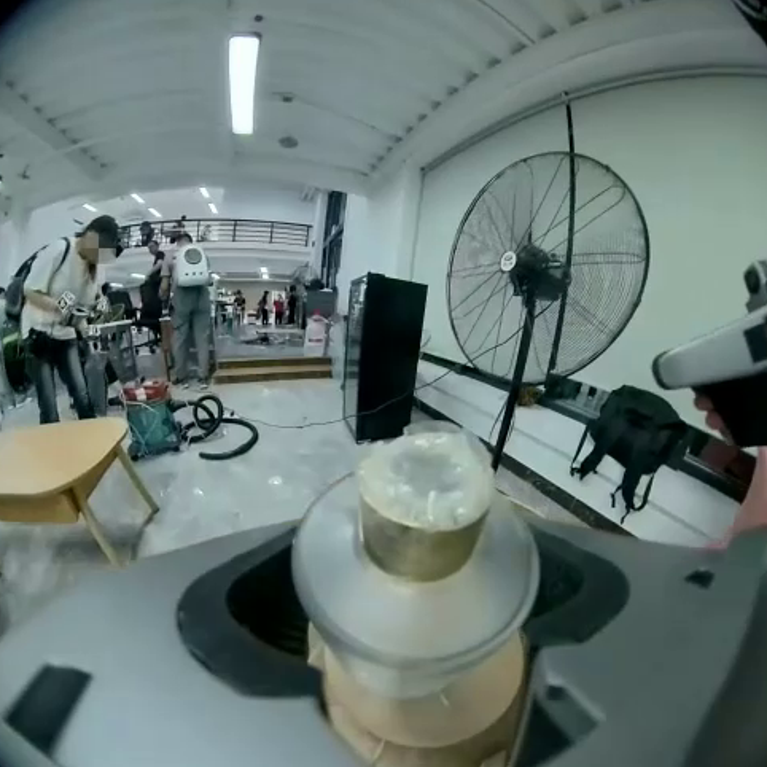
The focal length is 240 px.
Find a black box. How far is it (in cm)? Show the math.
Position in the image: (385, 358)
Edge pixels: (369, 441), (389, 277)
Apparent span = sqrt((389 - 369)^2 + (441 - 277)^2) = 165 px
Real span ≈ 110.4 cm
Depth = focal length * real span / apparent span = 240 * 110.4 / 165 = 160.6 cm
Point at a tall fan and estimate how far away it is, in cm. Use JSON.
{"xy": [551, 266], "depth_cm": 69.4}
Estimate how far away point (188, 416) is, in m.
1.570
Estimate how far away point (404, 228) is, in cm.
240.5
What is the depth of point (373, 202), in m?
2.932
